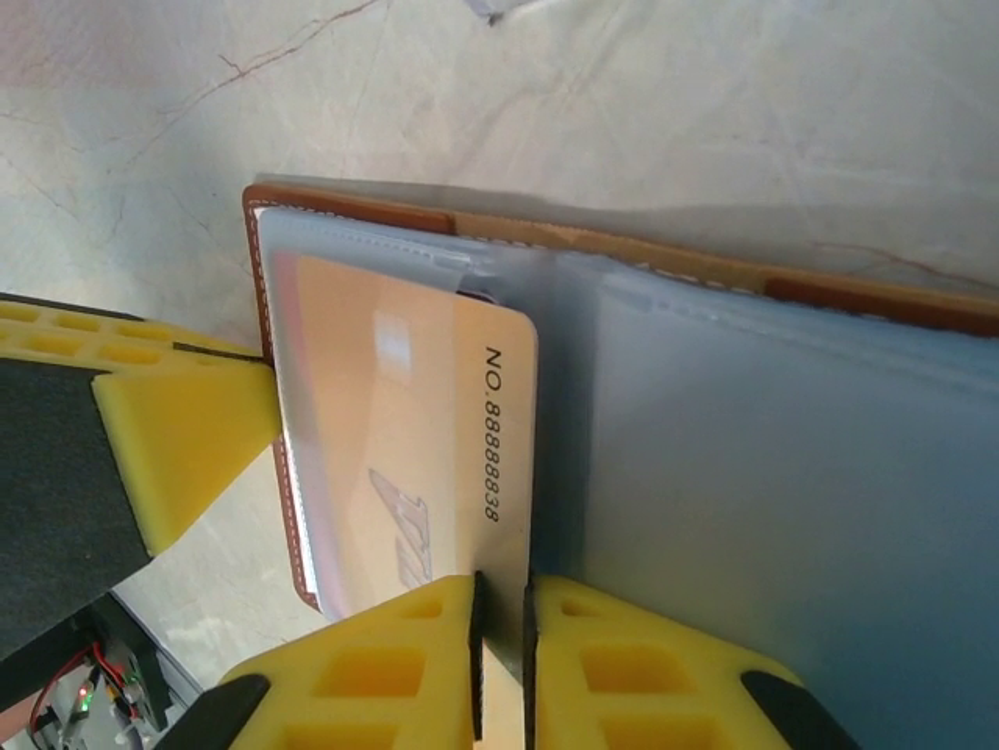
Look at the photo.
Q1. Determine the displacement, expressed in the gripper frame, that brings the fingertips to the tan credit card. Use m. Tell me briefly.
A1. Should be 0.012 metres left, 0.033 metres up and 0.013 metres forward.

